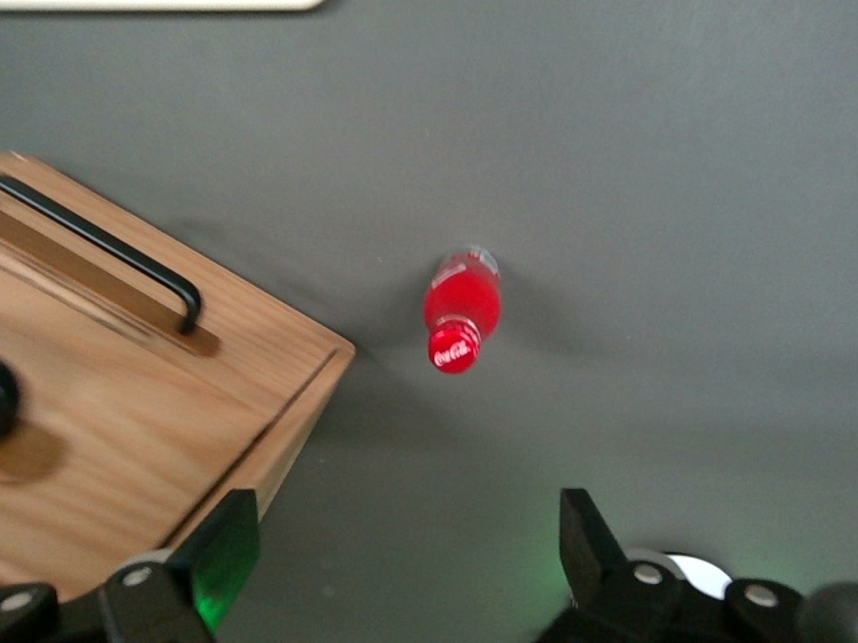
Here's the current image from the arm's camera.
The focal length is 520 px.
Q: Looking at the gripper, is the coke bottle at (461,315) off to its left or its right?
A: To center on the coke bottle at (461,315), the arm must translate right.
